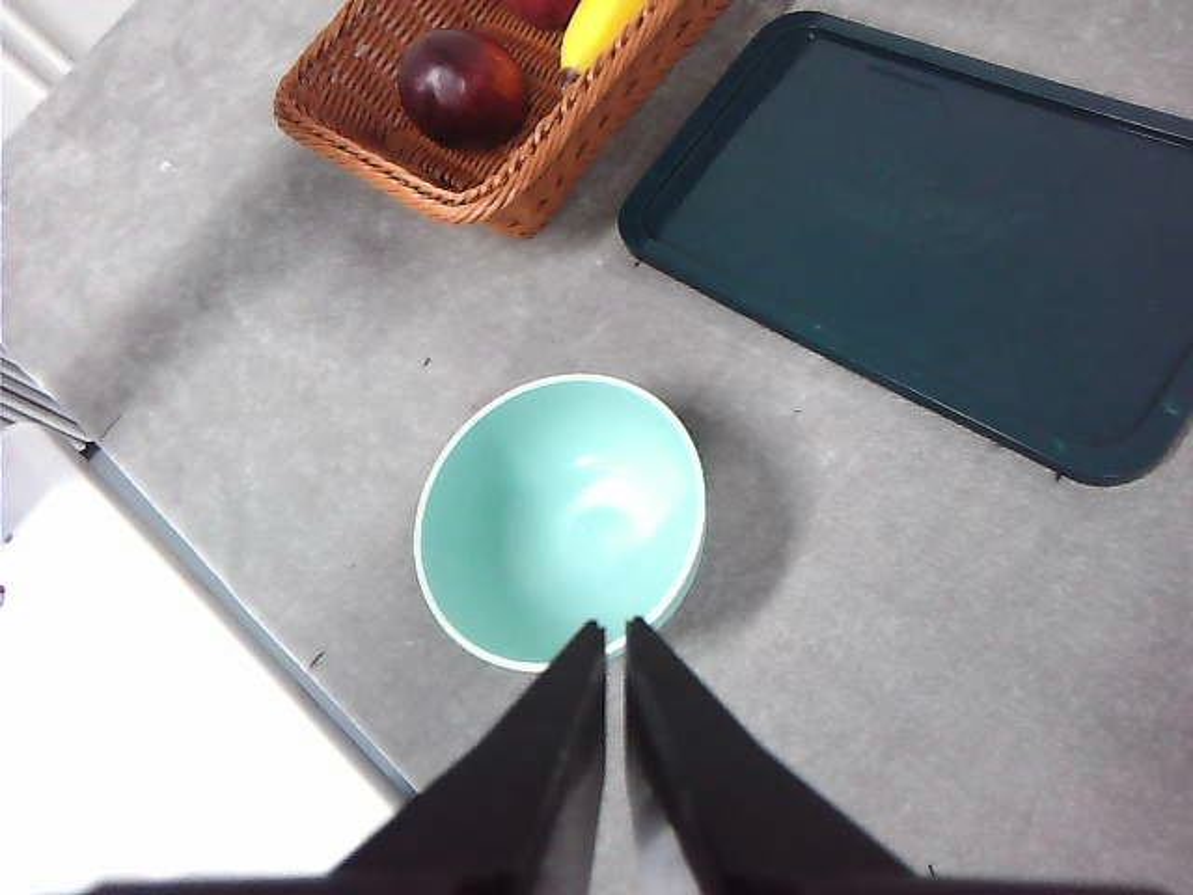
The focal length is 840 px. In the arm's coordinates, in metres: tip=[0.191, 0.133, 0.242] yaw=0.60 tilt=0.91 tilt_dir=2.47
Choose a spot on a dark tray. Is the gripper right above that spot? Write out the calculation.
Dark tray: pixel (966, 228)
Where the gripper would land: (820, 794)
Error right in the picture ≈ 0.089 m
Error up in the picture ≈ 0.227 m
Picture right, in the arm's axes = (cos(yaw), sin(yaw)) = (cos(0.60), sin(0.60)) = (0.825, 0.565)
Picture up, in the arm's axes = (-sin(yaw), cos(yaw)) = (-0.565, 0.825)
Move = error right * picture right + error up * picture up = 0.089 * (0.825, 0.565) + 0.227 * (-0.565, 0.825) = (-0.055, 0.238) m
Target = tip + move = (0.191, 0.133) + (-0.055, 0.238) = (0.136, 0.371) m
Distance to move = sqrt((-0.055)^2 + 0.238^2) = 0.244 m
Lined up (within 0.02 m)? 0.244 >= 0.02, so no
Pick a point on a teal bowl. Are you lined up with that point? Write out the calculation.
Teal bowl: pixel (562, 508)
Where the gripper would land: (820, 794)
Error right in the picture ≈ -0.101 m
Error up in the picture ≈ 0.120 m
Picture right, in the arm's axes = (cos(yaw), sin(yaw)) = (cos(0.60), sin(0.60)) = (0.825, 0.565)
Picture up, in the arm's axes = (-sin(yaw), cos(yaw)) = (-0.565, 0.825)
Move = error right * picture right + error up * picture up = -0.101 * (0.825, 0.565) + 0.120 * (-0.565, 0.825) = (-0.151, 0.042) m
Target = tip + move = (0.191, 0.133) + (-0.151, 0.042) = (0.040, 0.175) m
Distance to move = sqrt((-0.151)^2 + 0.042^2) = 0.157 m
Lined up (within 0.02 m)? 0.157 >= 0.02, so no
